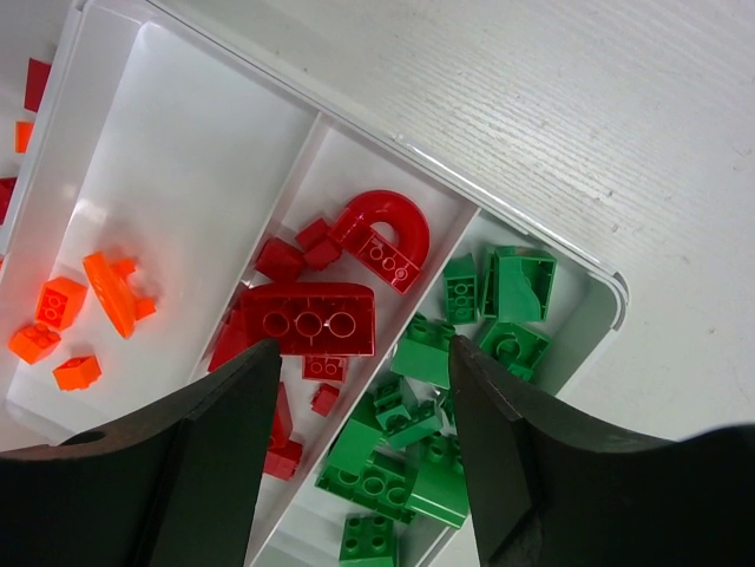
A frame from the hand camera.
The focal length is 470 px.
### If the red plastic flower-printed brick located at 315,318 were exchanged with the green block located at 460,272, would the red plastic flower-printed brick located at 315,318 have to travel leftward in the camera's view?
No

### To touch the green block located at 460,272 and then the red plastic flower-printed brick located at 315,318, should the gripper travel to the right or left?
Left

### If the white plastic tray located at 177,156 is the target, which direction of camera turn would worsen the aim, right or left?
Right

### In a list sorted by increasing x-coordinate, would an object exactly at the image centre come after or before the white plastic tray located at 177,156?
After

